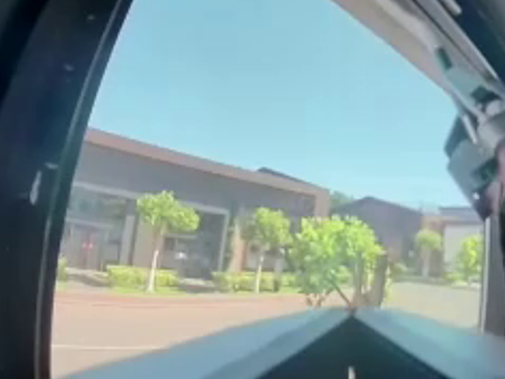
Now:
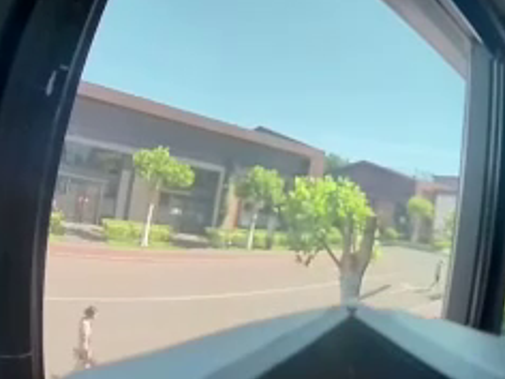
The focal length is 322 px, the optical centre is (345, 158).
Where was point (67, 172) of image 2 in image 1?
[71, 217]
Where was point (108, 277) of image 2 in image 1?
[110, 327]
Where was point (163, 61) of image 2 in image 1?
[170, 100]
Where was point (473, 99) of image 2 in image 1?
hidden
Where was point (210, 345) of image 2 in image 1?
on the gripper
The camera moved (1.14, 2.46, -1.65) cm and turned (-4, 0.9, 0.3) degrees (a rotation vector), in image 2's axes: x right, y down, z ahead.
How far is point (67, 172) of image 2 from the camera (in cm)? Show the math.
In image 1: (71, 217)
Lens distortion: too large to triangulate
Depth: about 23.9 cm
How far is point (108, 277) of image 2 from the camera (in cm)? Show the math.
In image 1: (110, 327)
Lens distortion: too large to triangulate
Depth: about 26.3 cm
